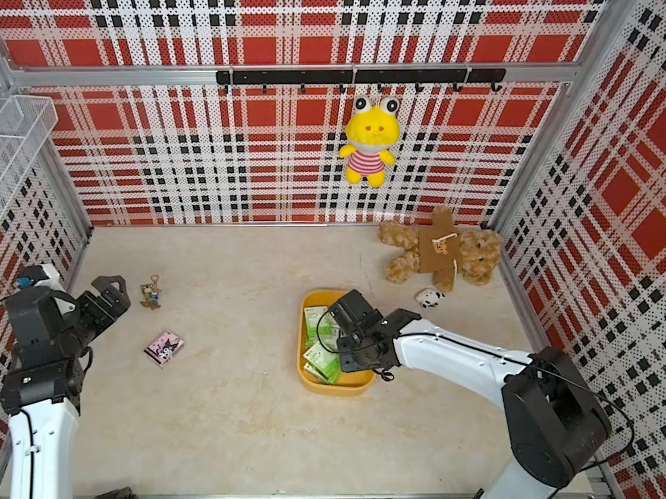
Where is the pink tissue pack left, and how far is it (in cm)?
(167, 345), 97.2 cm
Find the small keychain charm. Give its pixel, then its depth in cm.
(151, 298), 107.5 cm
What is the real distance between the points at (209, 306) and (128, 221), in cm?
41.1
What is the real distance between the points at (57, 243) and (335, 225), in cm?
76.6
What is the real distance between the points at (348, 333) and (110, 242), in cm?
78.7
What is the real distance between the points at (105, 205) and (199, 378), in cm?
58.7
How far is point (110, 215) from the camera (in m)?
1.264
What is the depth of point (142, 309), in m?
1.068
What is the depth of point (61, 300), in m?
0.586
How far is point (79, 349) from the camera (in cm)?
63.0
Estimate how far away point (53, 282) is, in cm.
67.0
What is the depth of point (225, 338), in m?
1.013
